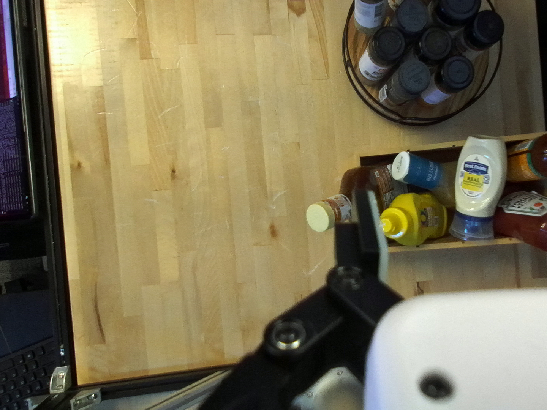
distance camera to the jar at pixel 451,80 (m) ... 0.508
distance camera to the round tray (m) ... 0.616
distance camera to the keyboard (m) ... 0.746
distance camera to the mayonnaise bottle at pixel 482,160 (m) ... 0.509
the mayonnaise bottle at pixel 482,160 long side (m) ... 0.138
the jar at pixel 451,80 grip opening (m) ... 0.038
